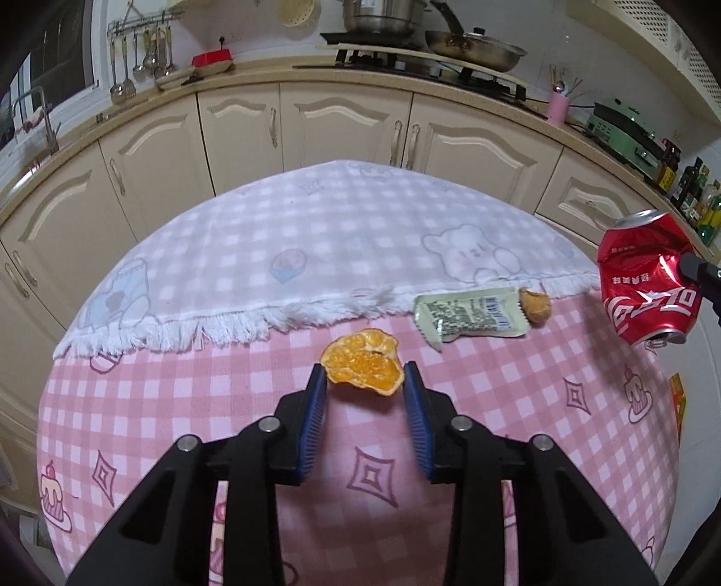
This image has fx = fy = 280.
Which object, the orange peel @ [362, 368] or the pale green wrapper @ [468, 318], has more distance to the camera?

The pale green wrapper

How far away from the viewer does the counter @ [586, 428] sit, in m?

0.125 m

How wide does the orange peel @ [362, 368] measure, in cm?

3.9 cm

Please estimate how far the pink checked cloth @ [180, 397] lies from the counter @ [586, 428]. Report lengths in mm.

253 mm

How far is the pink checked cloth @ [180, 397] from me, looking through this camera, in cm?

12.4 cm

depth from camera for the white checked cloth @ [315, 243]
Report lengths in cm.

20.7 cm

